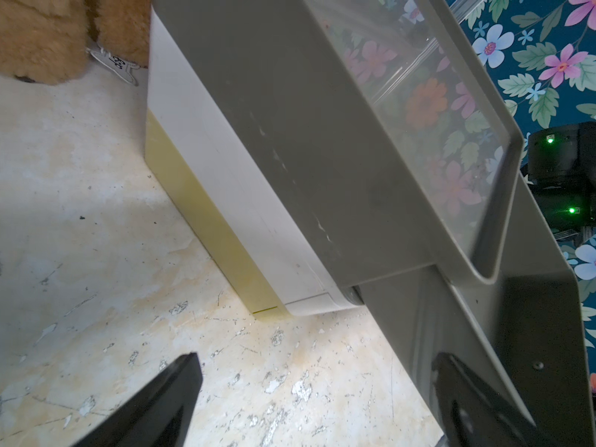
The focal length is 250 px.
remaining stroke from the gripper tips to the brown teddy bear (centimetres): 15.7
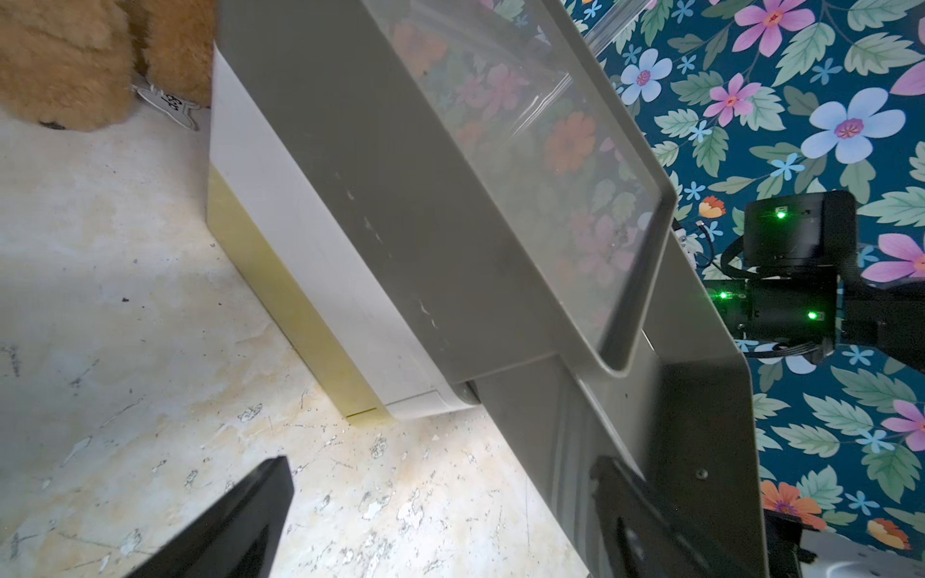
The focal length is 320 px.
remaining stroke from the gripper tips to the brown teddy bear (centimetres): 15.5
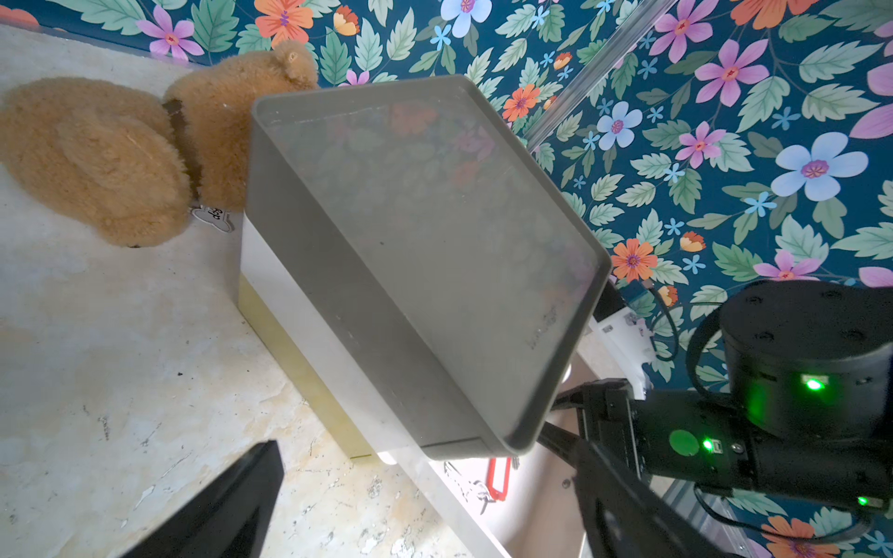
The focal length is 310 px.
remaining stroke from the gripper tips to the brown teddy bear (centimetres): 15.3
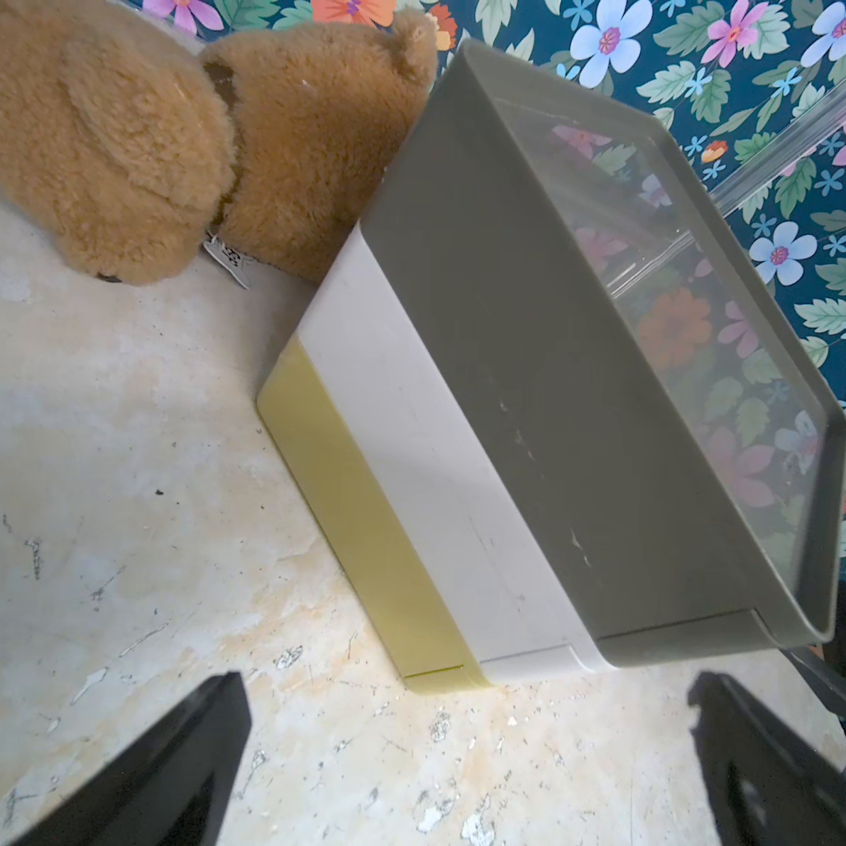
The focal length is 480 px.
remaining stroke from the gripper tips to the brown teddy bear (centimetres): 16.6
